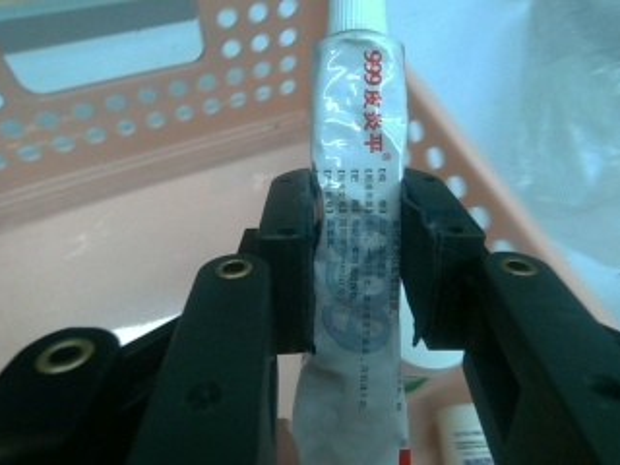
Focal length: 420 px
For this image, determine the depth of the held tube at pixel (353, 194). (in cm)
Looks like 9.2 centimeters.
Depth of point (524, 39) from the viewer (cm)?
30.8 centimeters, roughly.
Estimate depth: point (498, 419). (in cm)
That's 6.4 centimeters.
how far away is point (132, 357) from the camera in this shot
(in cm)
Looks like 6.5 centimeters.
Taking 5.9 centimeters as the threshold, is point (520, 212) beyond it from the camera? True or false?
True
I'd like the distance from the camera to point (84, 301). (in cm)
19.5 centimeters, roughly.
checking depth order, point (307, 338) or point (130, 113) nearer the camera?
Looks like point (307, 338).
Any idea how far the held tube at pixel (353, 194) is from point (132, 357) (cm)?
Straight line: 5.3 centimeters.
